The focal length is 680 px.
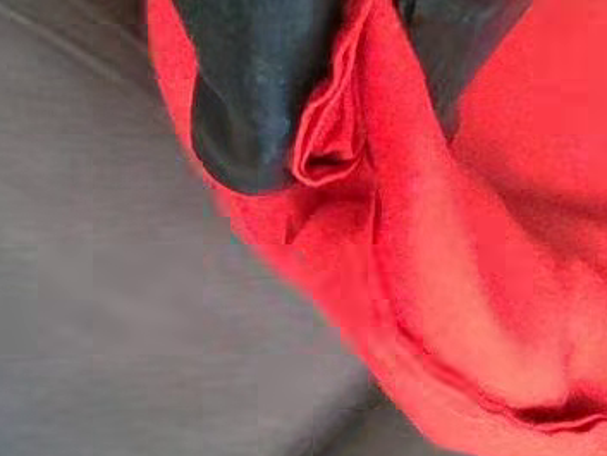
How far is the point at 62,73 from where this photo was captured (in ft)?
1.160

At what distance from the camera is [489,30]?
0.203 ft

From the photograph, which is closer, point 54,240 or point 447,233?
point 447,233

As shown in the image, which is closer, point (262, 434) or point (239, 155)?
point (239, 155)

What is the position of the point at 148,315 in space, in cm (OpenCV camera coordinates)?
(-9.1, 5.2, 40.5)

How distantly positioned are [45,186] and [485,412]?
31.6 cm

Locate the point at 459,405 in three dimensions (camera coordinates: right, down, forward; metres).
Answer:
(0.018, 0.020, 0.078)

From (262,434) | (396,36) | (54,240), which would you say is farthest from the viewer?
(262,434)

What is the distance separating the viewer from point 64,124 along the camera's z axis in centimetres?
35.3

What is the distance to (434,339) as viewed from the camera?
0.245 feet

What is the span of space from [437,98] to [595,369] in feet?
0.143

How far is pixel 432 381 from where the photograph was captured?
0.251 feet

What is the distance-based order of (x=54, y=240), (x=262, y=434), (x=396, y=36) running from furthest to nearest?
1. (x=262, y=434)
2. (x=54, y=240)
3. (x=396, y=36)

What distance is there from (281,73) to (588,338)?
2.14 inches

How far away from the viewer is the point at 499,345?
0.247 ft

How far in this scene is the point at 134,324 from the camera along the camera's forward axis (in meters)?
0.404

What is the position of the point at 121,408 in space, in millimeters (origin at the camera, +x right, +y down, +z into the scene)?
(-117, 117, 442)

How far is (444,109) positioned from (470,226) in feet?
0.042

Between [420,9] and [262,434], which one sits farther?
[262,434]

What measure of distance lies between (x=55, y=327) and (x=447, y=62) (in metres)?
0.363

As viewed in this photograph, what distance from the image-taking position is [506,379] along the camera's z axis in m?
0.077

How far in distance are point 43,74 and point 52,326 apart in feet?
0.454

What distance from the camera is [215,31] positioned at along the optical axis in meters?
0.061
